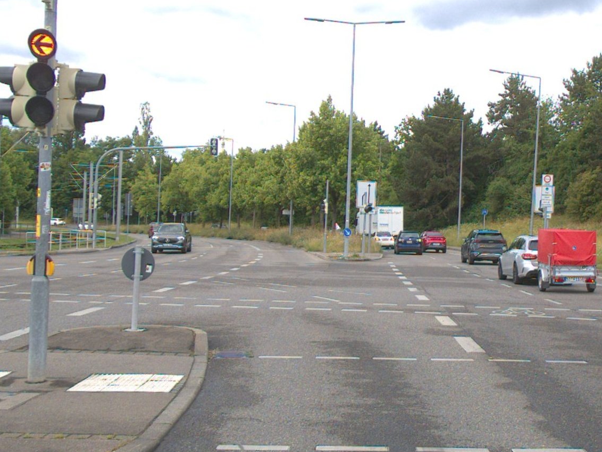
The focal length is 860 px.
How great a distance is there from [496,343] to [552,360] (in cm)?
160

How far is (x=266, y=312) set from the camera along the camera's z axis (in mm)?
15535

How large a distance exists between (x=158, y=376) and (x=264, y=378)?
1033 mm

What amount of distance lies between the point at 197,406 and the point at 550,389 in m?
3.37

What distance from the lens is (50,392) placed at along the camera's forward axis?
7.93 m

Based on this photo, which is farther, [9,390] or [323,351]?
[323,351]

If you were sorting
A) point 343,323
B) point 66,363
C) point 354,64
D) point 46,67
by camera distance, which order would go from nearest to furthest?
1. point 46,67
2. point 66,363
3. point 343,323
4. point 354,64

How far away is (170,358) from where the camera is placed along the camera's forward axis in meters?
9.85

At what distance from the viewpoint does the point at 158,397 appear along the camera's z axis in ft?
24.7

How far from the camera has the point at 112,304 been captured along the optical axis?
16.8 metres

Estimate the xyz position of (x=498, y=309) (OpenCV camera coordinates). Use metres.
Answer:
(3.85, 1.57, 16.55)

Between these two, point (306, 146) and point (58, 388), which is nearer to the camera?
point (58, 388)

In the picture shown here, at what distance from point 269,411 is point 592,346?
5.80m

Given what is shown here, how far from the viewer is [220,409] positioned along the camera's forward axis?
7.43 metres

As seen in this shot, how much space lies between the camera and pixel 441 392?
8021 millimetres

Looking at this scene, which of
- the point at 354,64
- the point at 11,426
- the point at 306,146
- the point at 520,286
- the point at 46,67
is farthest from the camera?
the point at 306,146

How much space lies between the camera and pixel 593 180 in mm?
68859

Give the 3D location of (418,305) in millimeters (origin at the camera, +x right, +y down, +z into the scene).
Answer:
(2389, 1543, 17301)

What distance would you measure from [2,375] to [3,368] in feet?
1.33

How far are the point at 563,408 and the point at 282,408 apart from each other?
2.44 m

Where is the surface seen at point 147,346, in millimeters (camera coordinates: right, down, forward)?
(-1810, 1369, 10447)

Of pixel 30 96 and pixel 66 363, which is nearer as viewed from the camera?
pixel 30 96

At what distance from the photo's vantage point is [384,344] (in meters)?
11.2
